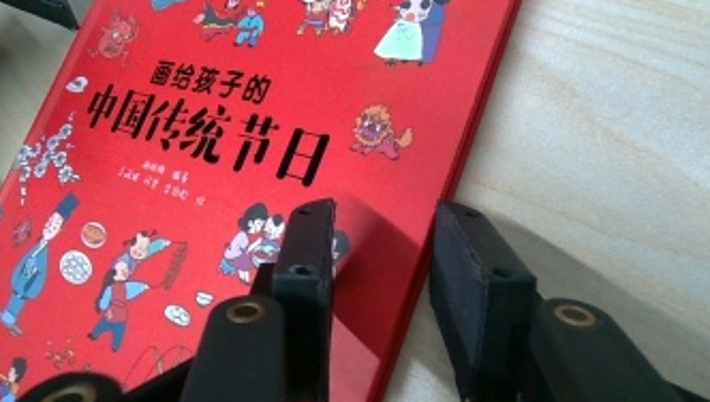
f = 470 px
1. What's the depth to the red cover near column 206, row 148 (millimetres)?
I'd estimate 144 millimetres.
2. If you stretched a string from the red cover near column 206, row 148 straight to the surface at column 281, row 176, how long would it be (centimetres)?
Around 3.9 centimetres, point to point.
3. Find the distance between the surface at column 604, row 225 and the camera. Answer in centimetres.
Roughly 10.2 centimetres from the viewpoint.
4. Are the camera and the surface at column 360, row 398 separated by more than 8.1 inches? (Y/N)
N
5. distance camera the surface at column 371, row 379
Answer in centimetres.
Maybe 10.3 centimetres.
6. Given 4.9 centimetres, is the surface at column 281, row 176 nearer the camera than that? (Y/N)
N
